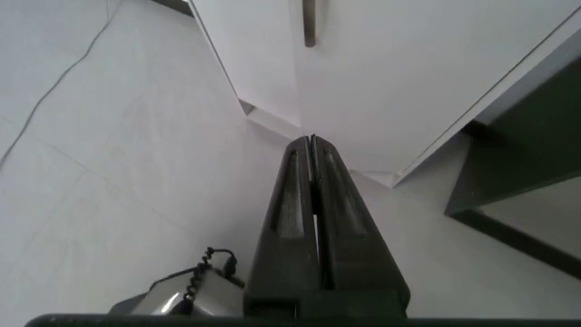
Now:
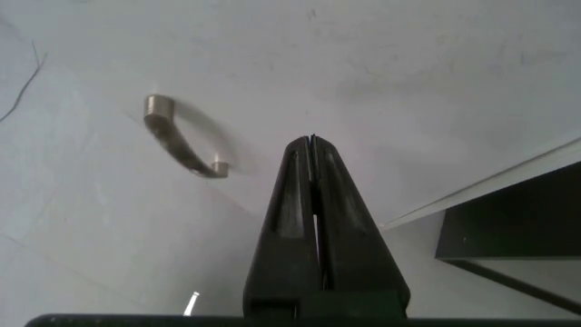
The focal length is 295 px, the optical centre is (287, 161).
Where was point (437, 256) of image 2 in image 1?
[446, 212]
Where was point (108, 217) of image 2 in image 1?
[161, 152]
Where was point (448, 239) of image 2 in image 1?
[459, 197]
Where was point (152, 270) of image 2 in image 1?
[196, 198]
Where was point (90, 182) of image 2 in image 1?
[148, 121]
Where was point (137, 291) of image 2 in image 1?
[181, 214]
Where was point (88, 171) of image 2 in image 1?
[147, 112]
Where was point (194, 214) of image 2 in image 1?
[235, 156]
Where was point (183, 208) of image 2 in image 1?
[226, 150]
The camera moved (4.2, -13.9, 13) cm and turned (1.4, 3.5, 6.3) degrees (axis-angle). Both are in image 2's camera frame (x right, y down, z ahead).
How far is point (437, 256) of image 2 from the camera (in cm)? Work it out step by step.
Match in image 1: (446, 212)
Lens distortion: small
With the camera's turn undone = (446, 212) rotated by (-1.4, -3.5, -6.3) degrees = (429, 201)
Disparity in y = 201 - 256 = -55 px
Pixels from centre = 201 - 161 = 40 px
Depth = (focal length * move down - pixels from centre * move ahead) / disparity = (295 * (-13.9) - 40 * 13) / (-55) = (-4100.5 - 520) / (-55) = -4620.5 / (-55) = 84.0 cm
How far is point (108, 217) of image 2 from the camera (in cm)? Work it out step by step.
Match in image 1: (161, 152)
Lens distortion: small
With the camera's turn undone = (161, 152) rotated by (-1.4, -3.5, -6.3) degrees = (139, 174)
Disparity in y = 174 - 217 = -43 px
Pixels from centre = 174 - 161 = 13 px
Depth = (focal length * move down - pixels from centre * move ahead) / disparity = (295 * (-13.9) - 13 * 13) / (-43) = (-4100.5 - 169) / (-43) = -4269.5 / (-43) = 99.3 cm
